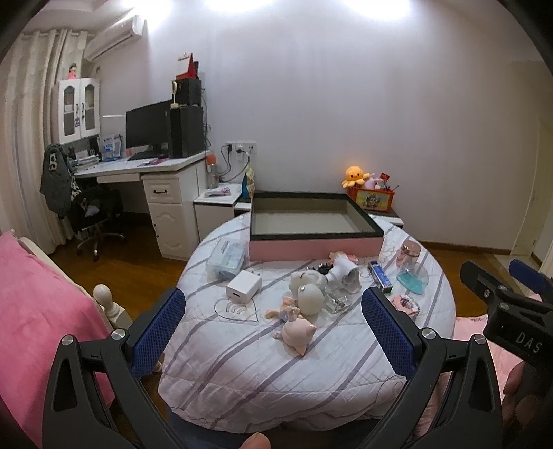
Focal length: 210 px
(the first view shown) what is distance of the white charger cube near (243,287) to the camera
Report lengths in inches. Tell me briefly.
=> It's 12.5 inches away.
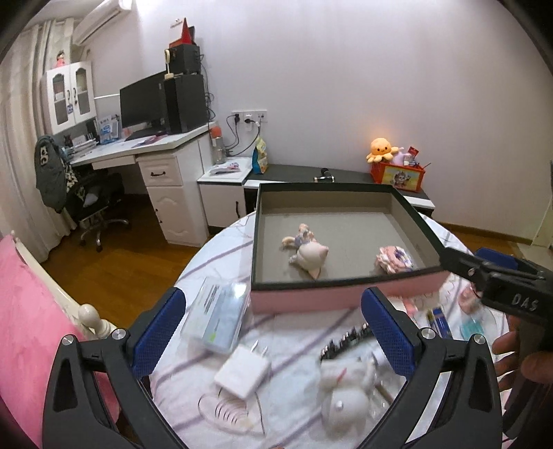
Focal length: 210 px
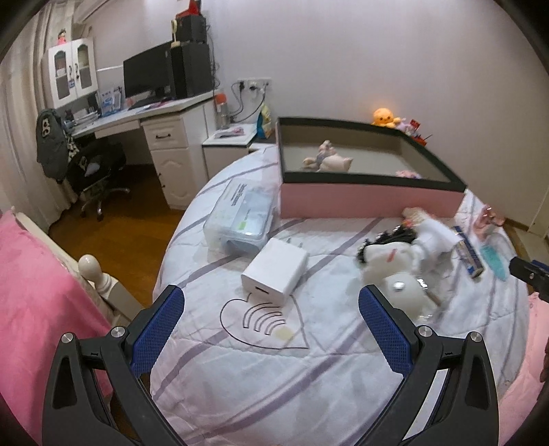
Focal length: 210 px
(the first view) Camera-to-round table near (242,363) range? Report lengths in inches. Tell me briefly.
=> The round table near (242,363) sits about 8.8 inches away.
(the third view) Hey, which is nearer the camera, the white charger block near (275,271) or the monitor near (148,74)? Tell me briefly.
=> The white charger block, by the look of it.
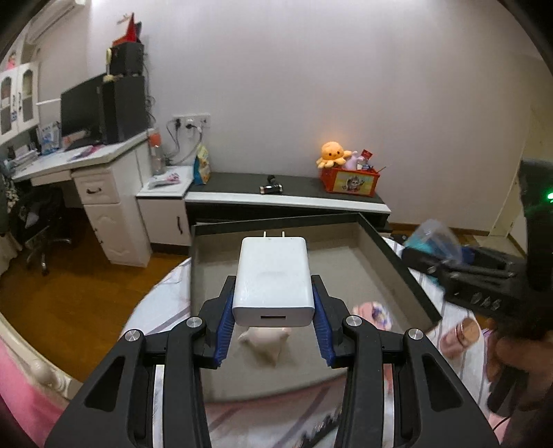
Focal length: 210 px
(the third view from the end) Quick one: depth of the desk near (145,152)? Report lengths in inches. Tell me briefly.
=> It's roughly 39.7 inches from the lens.
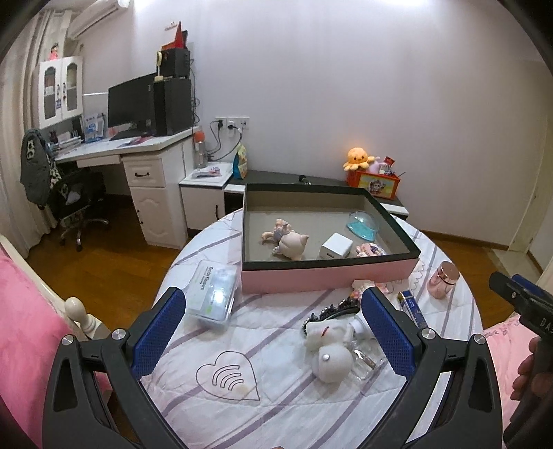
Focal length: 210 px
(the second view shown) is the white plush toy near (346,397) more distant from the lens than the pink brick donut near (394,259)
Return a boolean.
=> false
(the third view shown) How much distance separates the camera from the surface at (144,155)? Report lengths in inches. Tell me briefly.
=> Roughly 70.7 inches.
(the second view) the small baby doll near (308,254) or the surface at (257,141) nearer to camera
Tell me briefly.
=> It's the small baby doll near (308,254).
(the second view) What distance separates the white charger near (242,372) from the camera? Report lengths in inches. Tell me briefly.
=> About 6.6 inches from the camera.
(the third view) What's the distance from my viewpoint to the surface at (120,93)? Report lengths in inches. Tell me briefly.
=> Maybe 51.6 inches.
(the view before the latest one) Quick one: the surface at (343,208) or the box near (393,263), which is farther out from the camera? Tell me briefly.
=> The surface at (343,208) is the farther one.
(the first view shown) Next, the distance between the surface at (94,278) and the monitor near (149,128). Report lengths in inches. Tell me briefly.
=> Best guess: 50.6 inches.
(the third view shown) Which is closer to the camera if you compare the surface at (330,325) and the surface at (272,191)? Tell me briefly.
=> The nearer one is the surface at (330,325).
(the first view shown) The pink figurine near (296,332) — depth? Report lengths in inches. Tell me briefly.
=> The camera is 9.3 inches from the pink figurine near (296,332).
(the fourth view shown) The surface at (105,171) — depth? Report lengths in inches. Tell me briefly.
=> That's 29.2 inches.
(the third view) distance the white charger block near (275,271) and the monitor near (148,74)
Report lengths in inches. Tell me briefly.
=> Roughly 67.8 inches in a straight line.
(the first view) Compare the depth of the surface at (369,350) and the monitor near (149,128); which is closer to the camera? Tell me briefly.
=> It's the surface at (369,350).
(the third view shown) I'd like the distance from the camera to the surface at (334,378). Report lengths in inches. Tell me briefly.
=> That's 4.5 inches.
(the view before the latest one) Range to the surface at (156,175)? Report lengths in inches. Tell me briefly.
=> That's 45.7 inches.
